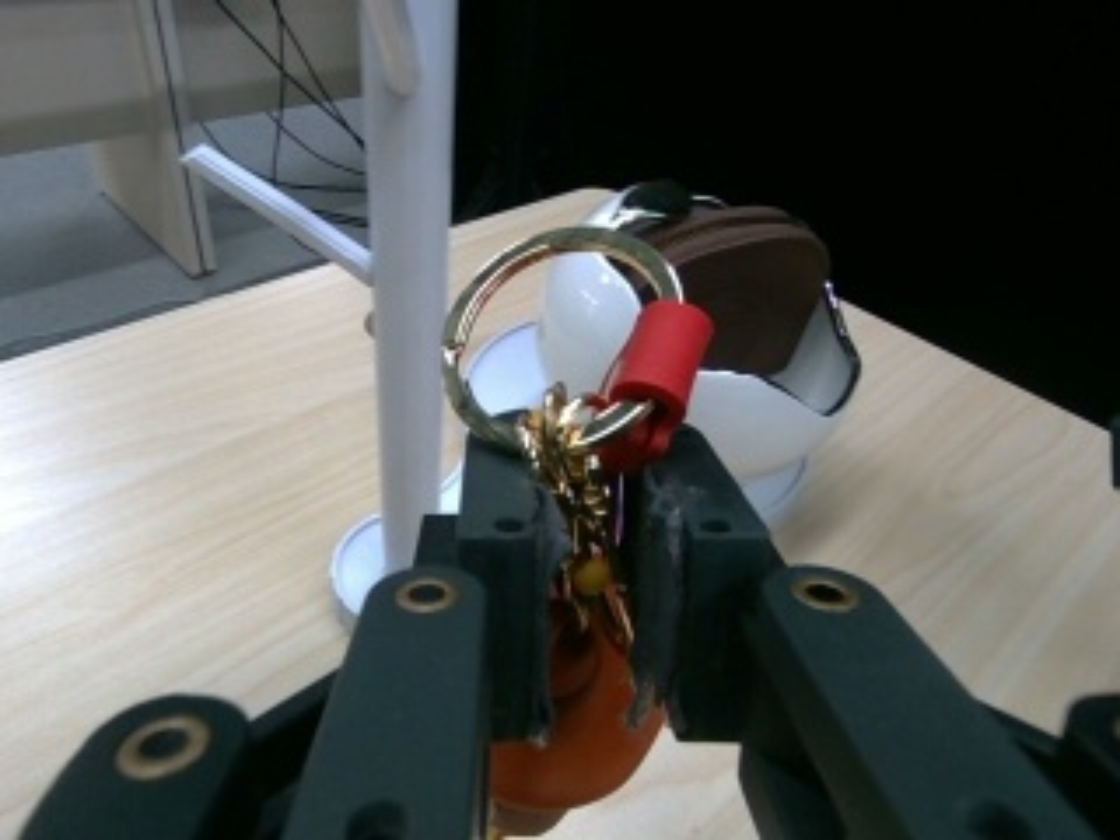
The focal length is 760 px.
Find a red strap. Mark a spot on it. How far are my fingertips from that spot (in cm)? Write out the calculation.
Where the fingertips would meet: pixel (582, 471), depth ≈ 11.4 cm
Red strap: pixel (659, 358), depth ≈ 9.6 cm
Ahead = object depth − fingertip depth = 9.6 − 11.4 = -1.8 cm
Right of the fingertips ≈ 0.8 cm
Down from the fingertips ≈ -1.5 cm
Straight-line distance = √(ahead² + right² + down²) = √((-1.8)² + 0.8² + (-1.5)²) = 2.5 cm
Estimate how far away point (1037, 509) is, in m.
0.356
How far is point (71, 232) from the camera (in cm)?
185.4
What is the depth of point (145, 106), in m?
1.498
